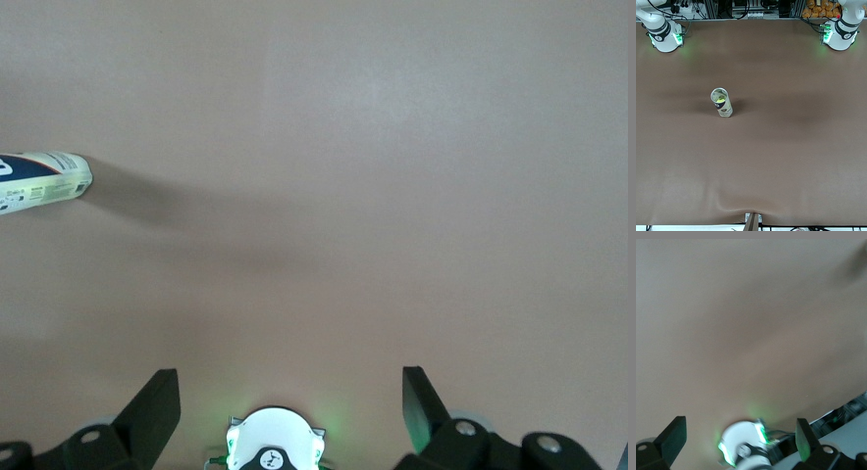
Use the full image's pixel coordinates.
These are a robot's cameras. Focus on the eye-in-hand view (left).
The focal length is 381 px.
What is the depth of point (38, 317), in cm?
67.6
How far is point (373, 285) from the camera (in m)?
0.651
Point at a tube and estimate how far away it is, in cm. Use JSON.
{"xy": [44, 181], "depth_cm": 50.3}
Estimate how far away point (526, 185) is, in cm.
60.4
